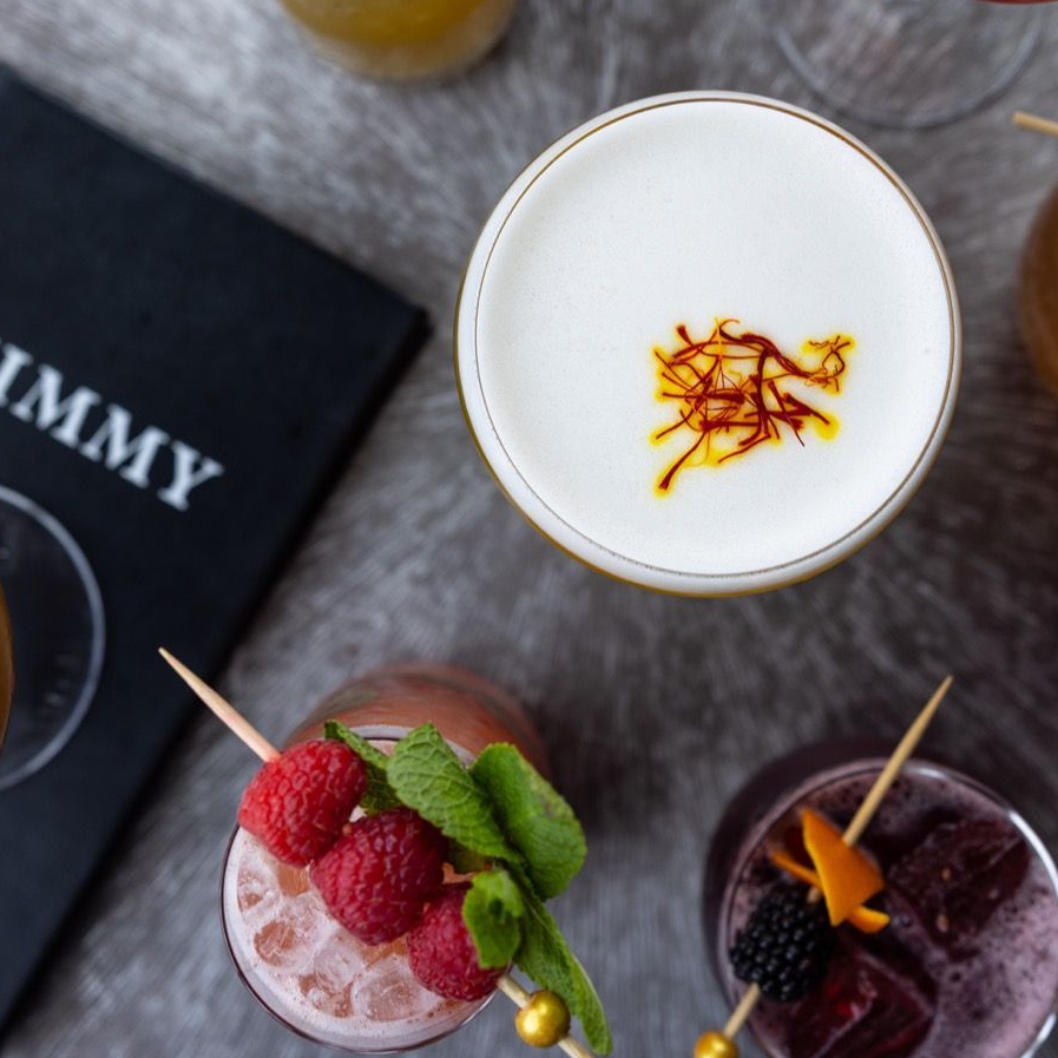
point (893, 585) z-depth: 14.3 in.
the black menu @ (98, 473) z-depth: 14.0 in.
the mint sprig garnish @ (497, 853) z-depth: 10.8 in.
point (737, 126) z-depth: 11.8 in.
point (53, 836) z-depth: 13.8 in.
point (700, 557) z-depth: 11.5 in.
